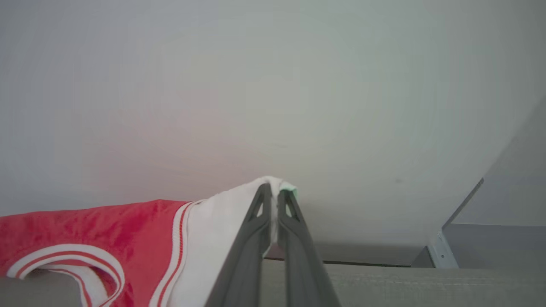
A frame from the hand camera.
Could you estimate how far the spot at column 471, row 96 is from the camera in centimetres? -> Its depth is about 19.8cm.
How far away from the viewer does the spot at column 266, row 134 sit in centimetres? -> Looks like 23.9cm.
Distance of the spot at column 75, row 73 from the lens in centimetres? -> About 19.6cm from the camera.
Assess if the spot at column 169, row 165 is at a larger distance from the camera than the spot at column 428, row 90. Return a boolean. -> True
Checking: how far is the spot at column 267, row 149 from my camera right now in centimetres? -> Around 25.1cm.
